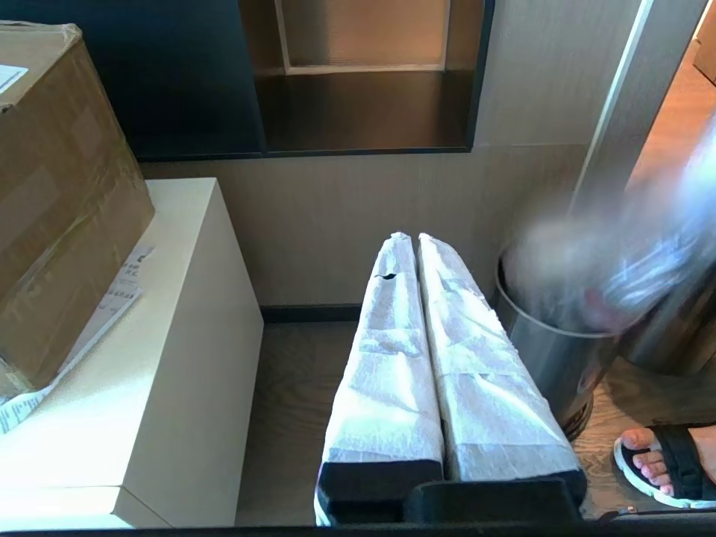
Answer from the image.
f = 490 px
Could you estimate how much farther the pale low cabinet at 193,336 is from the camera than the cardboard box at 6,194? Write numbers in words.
six inches
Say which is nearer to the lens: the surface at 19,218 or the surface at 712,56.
the surface at 19,218
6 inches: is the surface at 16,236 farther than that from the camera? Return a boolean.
true
